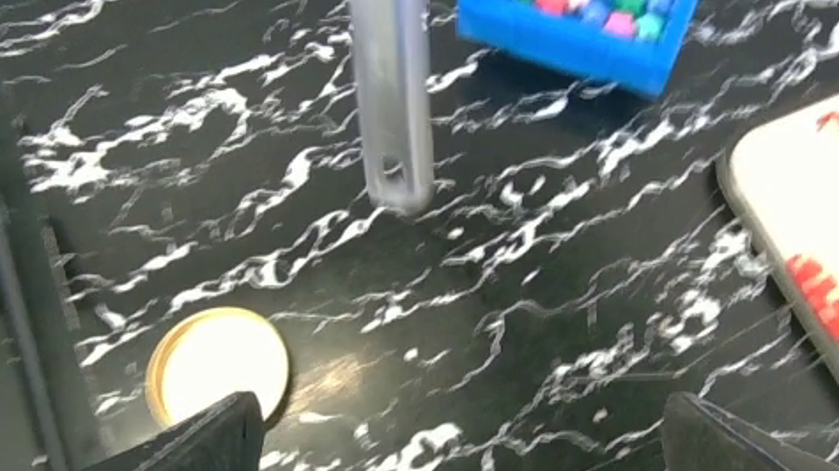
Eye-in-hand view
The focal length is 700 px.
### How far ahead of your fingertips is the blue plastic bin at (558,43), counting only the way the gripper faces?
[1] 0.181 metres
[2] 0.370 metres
2

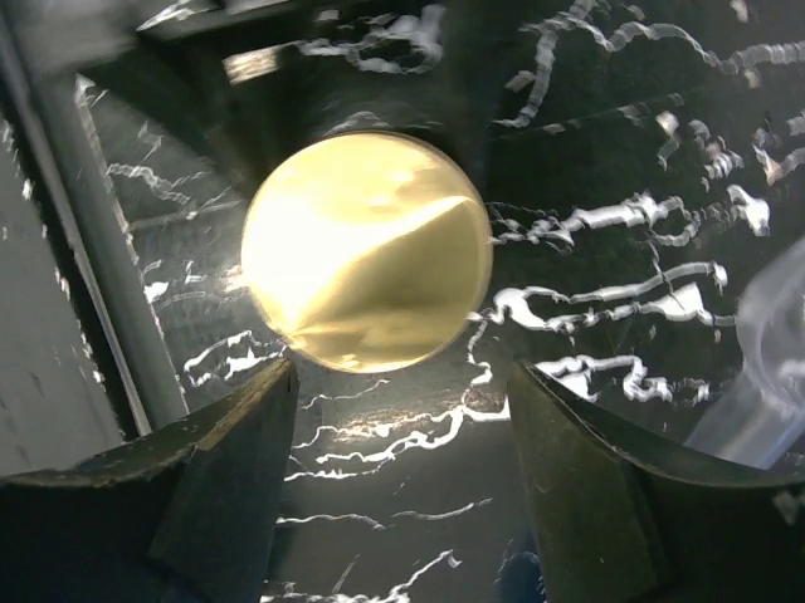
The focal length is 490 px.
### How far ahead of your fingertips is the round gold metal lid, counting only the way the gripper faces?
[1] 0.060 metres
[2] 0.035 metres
2

